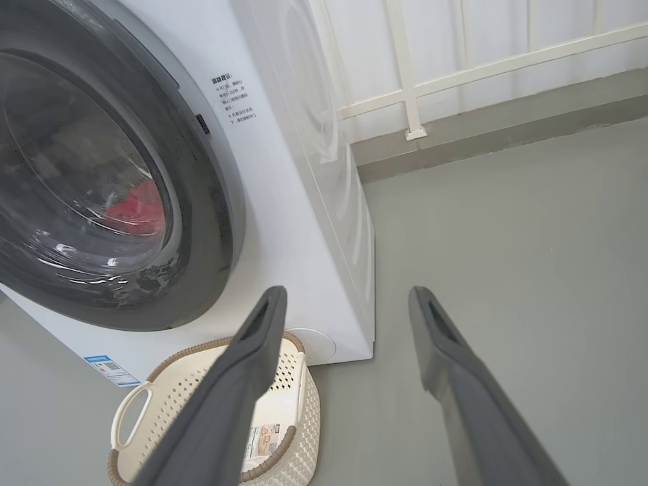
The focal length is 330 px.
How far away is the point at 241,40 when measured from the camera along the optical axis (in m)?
0.33

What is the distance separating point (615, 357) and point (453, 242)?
1.351 feet

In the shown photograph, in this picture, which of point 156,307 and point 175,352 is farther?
point 175,352

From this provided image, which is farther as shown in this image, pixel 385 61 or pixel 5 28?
pixel 385 61

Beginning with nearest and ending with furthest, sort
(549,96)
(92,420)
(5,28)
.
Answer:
(5,28) → (92,420) → (549,96)

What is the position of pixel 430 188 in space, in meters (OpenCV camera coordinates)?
(0.344, -0.174, 1.077)

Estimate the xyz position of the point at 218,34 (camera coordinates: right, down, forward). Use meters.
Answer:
(-0.098, -0.193, 0.324)

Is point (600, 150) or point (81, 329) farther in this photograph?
point (600, 150)

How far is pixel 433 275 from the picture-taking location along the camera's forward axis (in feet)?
2.45

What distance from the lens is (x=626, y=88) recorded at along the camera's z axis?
3.388 ft

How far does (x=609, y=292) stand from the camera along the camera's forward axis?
21.89 inches

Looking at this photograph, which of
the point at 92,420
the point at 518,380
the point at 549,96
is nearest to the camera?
the point at 518,380

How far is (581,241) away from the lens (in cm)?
67.6

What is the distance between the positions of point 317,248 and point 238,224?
10.6cm

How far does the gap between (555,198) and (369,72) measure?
789 millimetres

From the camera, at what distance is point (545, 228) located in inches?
29.35

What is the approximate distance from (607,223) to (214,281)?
0.81 metres

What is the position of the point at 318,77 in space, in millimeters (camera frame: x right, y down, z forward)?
(-10, -294, 617)

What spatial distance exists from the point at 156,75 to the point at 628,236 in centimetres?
85.1

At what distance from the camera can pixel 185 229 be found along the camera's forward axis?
1.306 ft

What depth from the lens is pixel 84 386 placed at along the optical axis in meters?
0.84

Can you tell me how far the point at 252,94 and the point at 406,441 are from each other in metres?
0.51

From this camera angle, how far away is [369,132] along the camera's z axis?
1.40 meters
